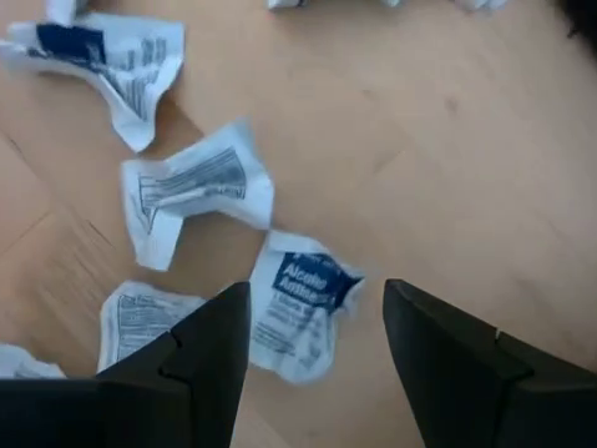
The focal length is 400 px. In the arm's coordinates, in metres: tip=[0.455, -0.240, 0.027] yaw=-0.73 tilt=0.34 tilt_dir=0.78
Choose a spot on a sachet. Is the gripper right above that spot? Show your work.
Sachet: at (298, 303)
Going straight down, the gripper lands at: (312, 286)
Gap right in the picture: about -0.005 m
Gap up in the picture: about -0.005 m
Picture right, in the arm's axes = (cos(yaw), sin(yaw)) = (cos(-0.73), sin(-0.73)) = (0.745, -0.667)
Picture up, in the arm's axes = (-sin(yaw), cos(yaw)) = (0.667, 0.745)
Move = gap right * picture right + gap up * picture up = -0.005 * (0.745, -0.667) + (-0.005) * (0.667, 0.745) = (-0.007, 0.000) m
Goal = tip + move = (0.455, -0.240) + (-0.007, 0.000) = (0.448, -0.240) m
Length of the move = sqrt((-0.007)^2 + 0.000^2) = 0.007 m
Lined up (within 0.02 m)? 0.007 < 0.02, so yes
